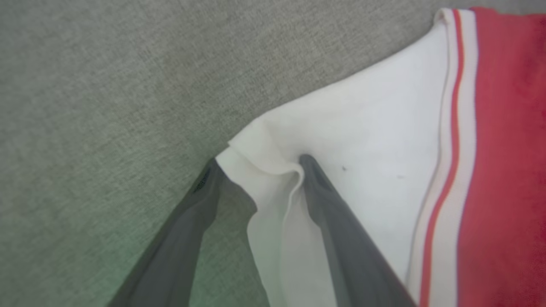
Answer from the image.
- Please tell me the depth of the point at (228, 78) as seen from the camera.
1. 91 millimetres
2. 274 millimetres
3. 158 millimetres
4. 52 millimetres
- 1.
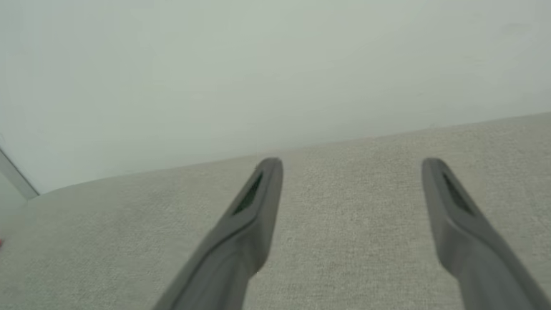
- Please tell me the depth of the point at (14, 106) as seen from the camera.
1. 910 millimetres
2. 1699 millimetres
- 1.
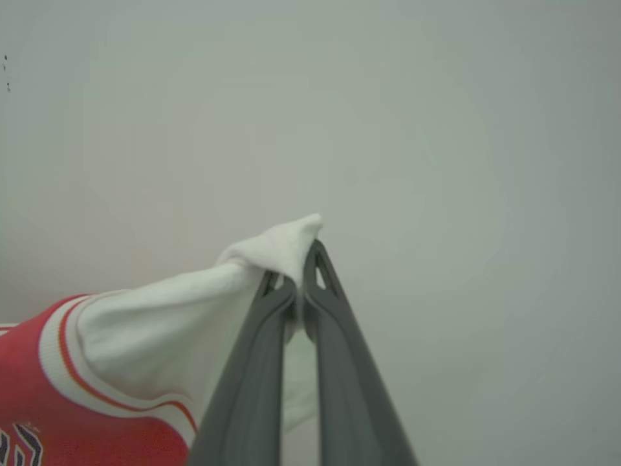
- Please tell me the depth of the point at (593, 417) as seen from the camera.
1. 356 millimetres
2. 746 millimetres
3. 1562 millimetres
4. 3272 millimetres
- 1.
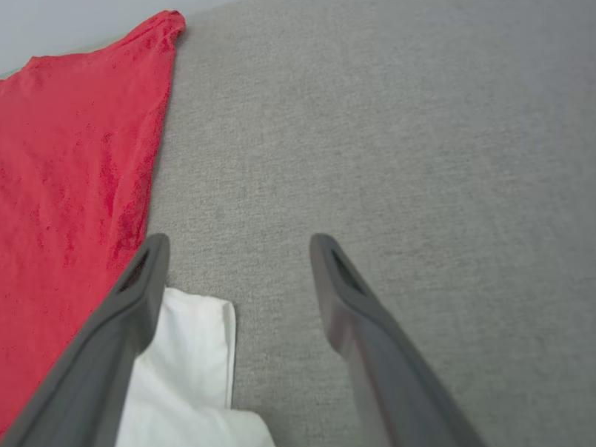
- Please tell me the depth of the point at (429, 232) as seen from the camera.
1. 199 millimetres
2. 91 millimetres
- 1.
